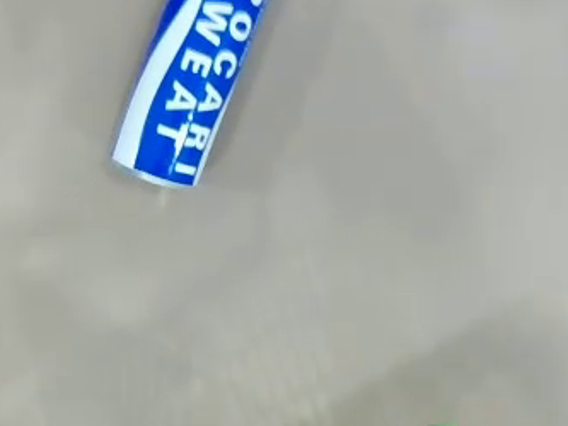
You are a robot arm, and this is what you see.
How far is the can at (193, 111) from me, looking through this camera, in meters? Roughly 0.321 meters
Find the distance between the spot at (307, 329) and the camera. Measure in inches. Roughly 15.2 inches
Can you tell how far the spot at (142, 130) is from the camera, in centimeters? Roughly 31.9 centimeters
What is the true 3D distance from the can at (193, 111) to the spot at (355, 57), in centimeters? Roughly 10.4 centimeters
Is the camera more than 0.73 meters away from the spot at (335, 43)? Nope
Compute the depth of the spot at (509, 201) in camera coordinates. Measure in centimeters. Roughly 36.9 centimeters
